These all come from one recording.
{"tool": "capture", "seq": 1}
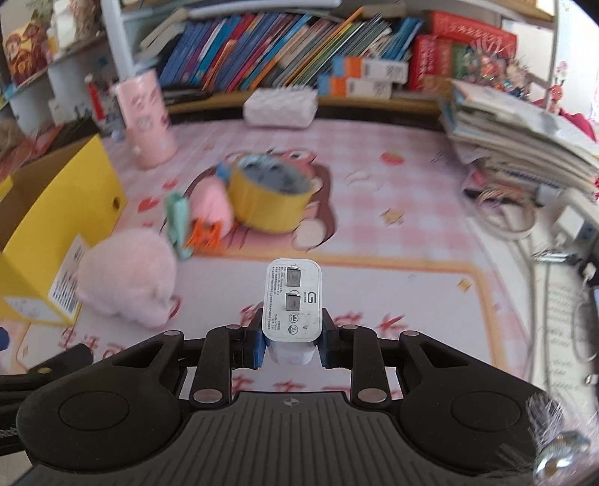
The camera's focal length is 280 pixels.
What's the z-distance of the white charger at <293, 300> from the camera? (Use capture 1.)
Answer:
Its depth is about 11.6 centimetres.
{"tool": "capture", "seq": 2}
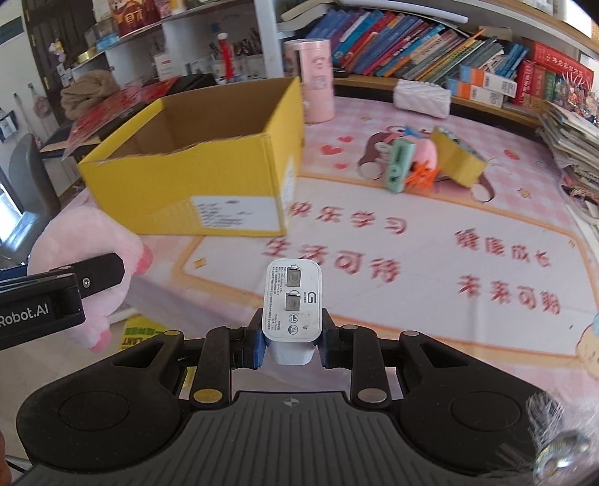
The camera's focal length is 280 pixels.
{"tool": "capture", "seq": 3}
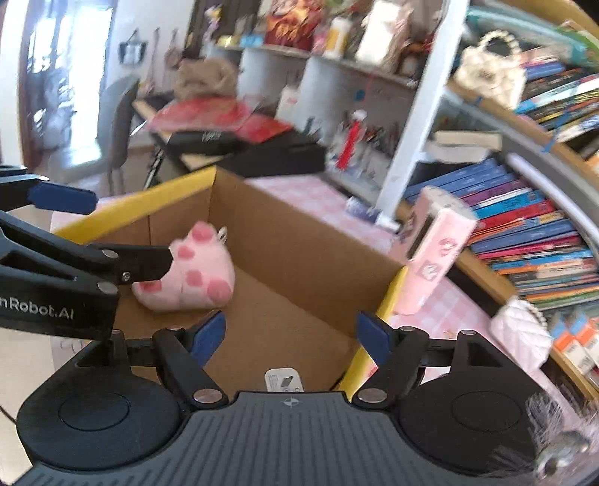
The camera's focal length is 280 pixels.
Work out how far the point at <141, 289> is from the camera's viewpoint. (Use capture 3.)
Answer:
It's 22.7 centimetres away.
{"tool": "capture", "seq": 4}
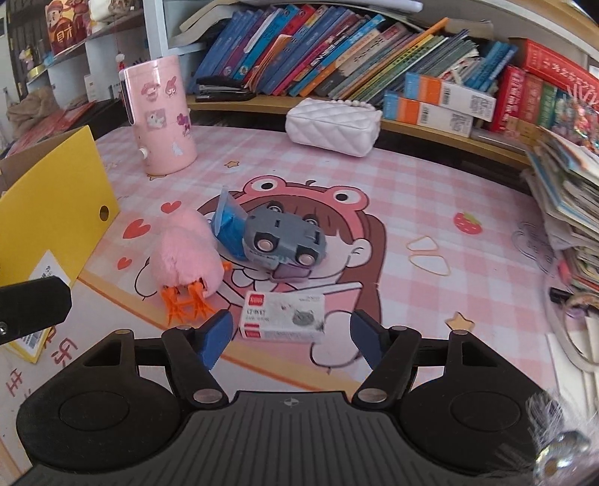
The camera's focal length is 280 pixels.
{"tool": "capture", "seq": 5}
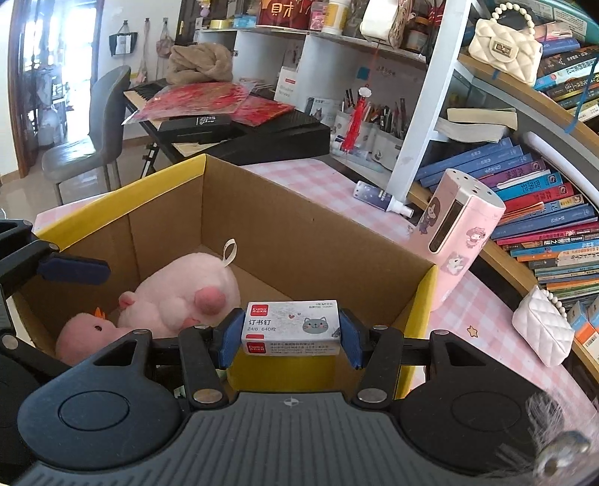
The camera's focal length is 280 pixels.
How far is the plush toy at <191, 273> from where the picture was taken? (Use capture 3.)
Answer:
24.0 centimetres, roughly.
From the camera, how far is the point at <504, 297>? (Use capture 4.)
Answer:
I'd estimate 18.6 centimetres.
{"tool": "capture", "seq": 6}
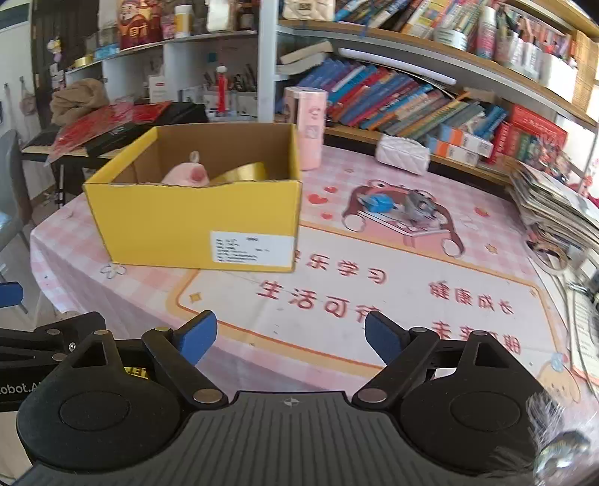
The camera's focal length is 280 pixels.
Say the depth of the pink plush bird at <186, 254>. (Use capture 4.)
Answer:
15.8 centimetres or so.
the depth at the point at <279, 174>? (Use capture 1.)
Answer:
29.0 centimetres from the camera.
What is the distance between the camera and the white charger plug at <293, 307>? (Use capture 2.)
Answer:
Approximately 11.5 centimetres.
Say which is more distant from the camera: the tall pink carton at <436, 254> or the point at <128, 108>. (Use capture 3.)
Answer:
The point at <128, 108> is the more distant one.
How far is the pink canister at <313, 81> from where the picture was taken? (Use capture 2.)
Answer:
It's roughly 41.9 centimetres from the lens.
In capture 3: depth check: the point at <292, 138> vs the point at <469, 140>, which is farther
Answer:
The point at <292, 138>, it's more distant.
